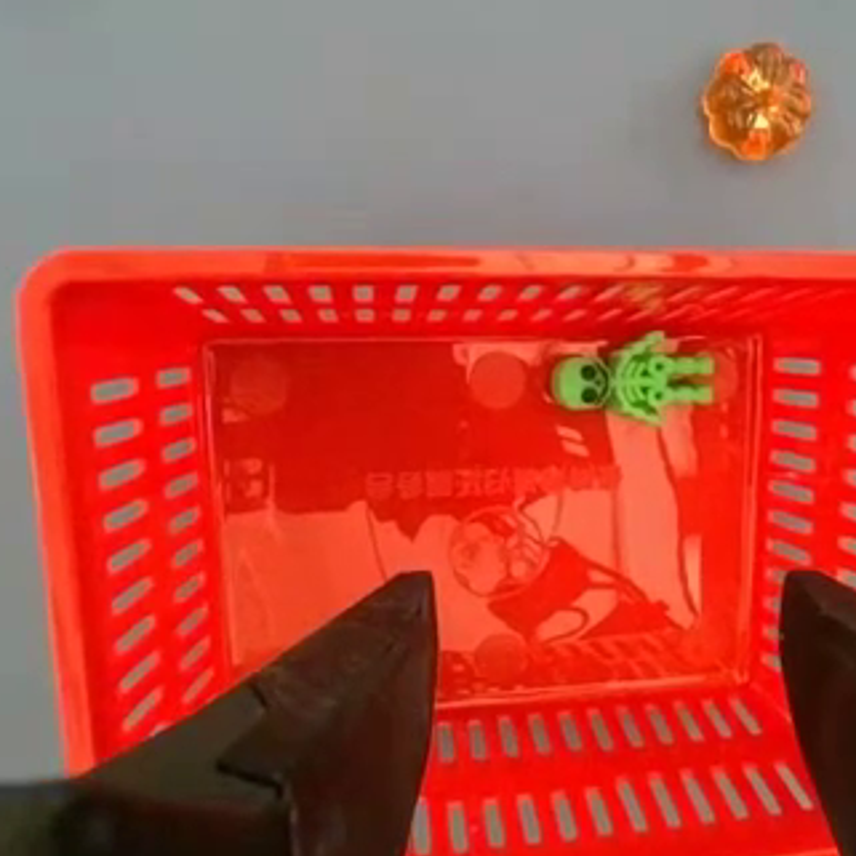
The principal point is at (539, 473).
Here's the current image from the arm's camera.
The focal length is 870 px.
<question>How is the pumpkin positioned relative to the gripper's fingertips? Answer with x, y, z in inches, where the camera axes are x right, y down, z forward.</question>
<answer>(1.4, -3.8, 3.1)</answer>
